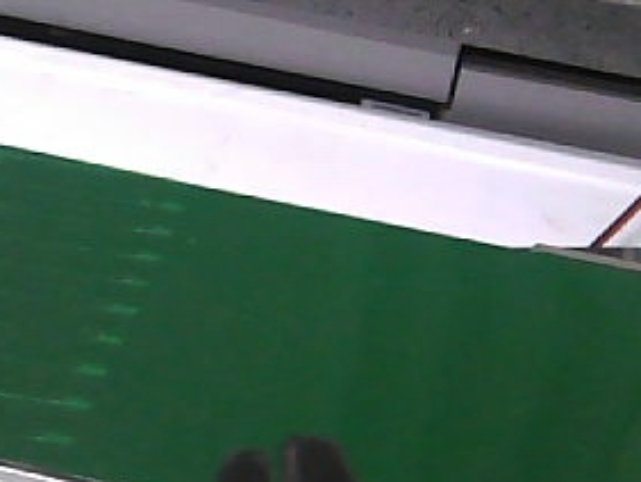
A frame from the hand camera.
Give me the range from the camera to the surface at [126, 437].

34.2 centimeters

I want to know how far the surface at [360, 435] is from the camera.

35.4 centimeters

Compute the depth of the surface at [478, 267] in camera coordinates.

42.2 centimeters

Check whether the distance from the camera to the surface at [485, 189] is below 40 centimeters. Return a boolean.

false

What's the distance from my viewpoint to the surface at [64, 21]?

62.4 centimeters

